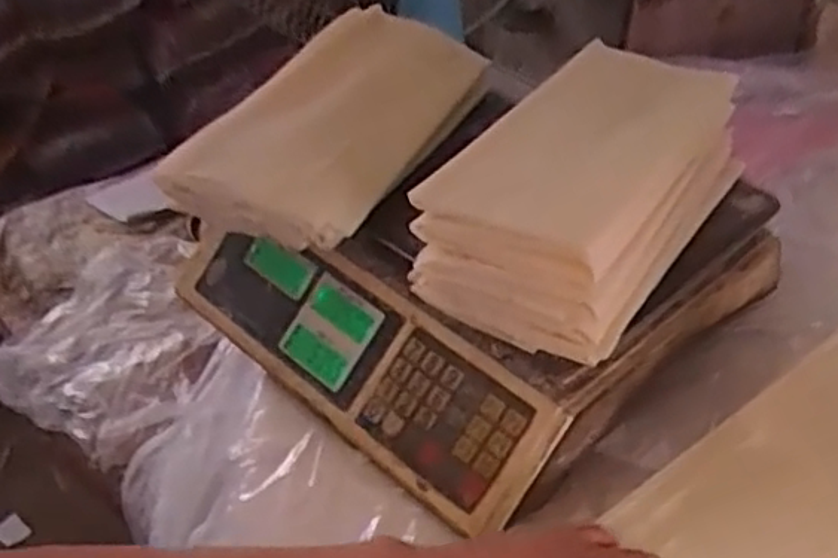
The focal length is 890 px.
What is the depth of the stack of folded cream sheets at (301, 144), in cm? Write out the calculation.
Edges: (217, 227), (449, 37)
Physical span ≈ 21.4 cm
Span in the image = √((449 − 217)² + (227 − 37)²) = 300 px
Distance from the camera = focal length × physical span / span in the image = 890 × 21.4 / 300 = 63.5 cm
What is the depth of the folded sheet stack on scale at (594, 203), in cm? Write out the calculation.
Edges: (661, 61), (469, 326)
Physical span ≈ 20.8 cm
Span in the image = √((661 − 469)² + (326 − 61)²) = 327 px
Distance from the camera = focal length × physical span / span in the image = 890 × 20.8 / 327 = 56.6 cm
